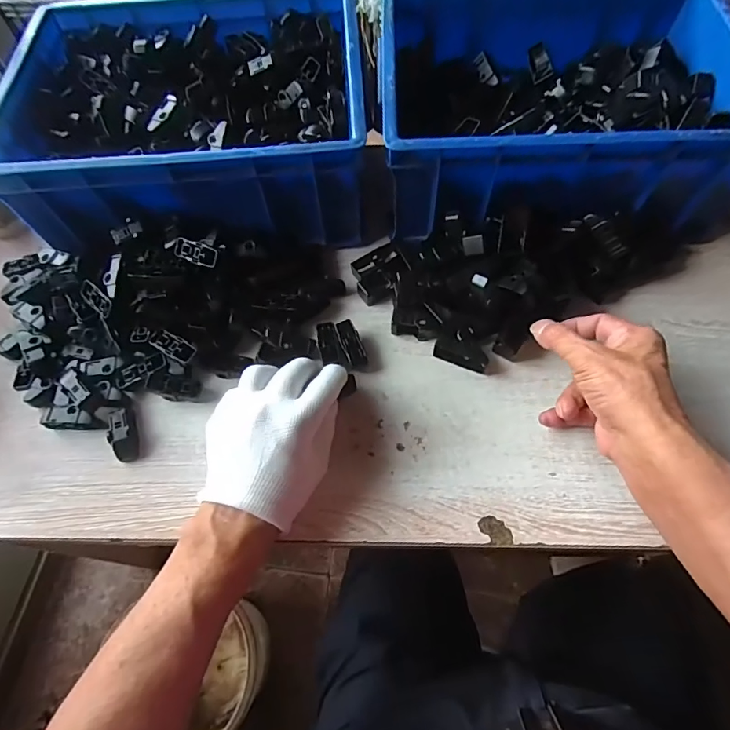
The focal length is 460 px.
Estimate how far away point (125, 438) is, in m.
0.386
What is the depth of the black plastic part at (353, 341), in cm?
42.7
